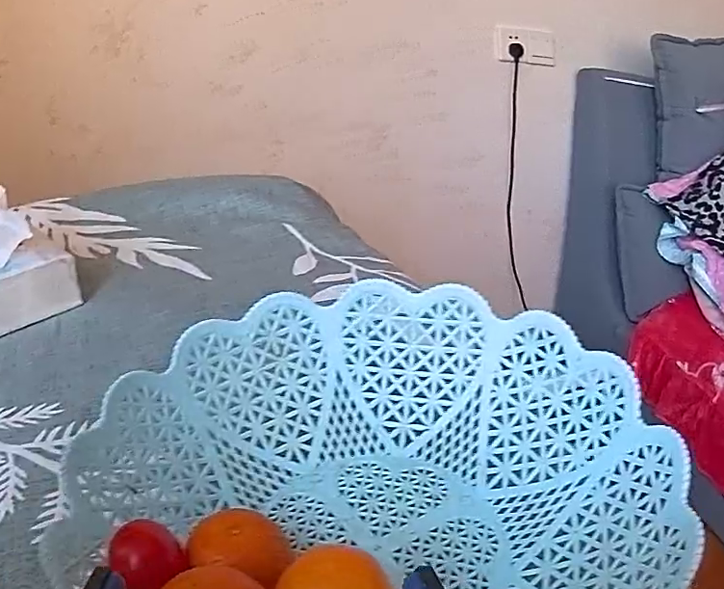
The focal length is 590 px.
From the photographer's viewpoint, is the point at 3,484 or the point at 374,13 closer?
the point at 3,484

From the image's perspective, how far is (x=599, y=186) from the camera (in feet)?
4.688

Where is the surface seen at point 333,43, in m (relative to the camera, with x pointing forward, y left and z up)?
(1.191, 0.040, 0.539)

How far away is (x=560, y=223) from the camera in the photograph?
5.174ft

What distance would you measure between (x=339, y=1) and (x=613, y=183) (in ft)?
2.566

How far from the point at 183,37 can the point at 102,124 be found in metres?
0.238

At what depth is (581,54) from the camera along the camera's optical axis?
140.3 cm

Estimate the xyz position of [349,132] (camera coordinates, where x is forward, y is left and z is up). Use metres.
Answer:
(1.276, 0.017, 0.358)

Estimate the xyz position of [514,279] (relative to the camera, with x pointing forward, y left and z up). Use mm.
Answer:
(1591, -416, 54)

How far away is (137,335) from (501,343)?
0.226 m

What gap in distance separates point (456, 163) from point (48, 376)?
121.8 cm

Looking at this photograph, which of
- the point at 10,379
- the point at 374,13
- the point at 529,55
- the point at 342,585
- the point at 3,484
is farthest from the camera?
the point at 529,55

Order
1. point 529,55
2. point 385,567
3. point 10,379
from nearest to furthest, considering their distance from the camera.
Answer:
point 385,567 → point 10,379 → point 529,55

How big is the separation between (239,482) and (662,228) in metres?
1.341

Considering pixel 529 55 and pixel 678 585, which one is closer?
pixel 678 585

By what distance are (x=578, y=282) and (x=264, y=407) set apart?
4.751 ft

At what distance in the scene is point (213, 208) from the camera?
0.544 meters

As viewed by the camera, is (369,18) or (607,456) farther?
(369,18)

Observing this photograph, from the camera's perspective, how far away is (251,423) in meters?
0.252

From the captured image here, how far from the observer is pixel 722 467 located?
3.516ft

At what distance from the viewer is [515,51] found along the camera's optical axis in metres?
1.341

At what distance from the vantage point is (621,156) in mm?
1408

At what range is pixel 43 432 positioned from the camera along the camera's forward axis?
269 millimetres
